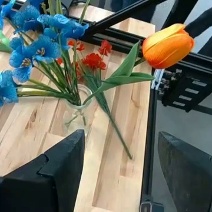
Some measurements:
| Aim at the orange tulip at (167,47) image vertical direction | up |
| the orange tulip at (167,47) L/R | right |
| the orange tulip at (167,47) distance from lens | 16.9 cm |
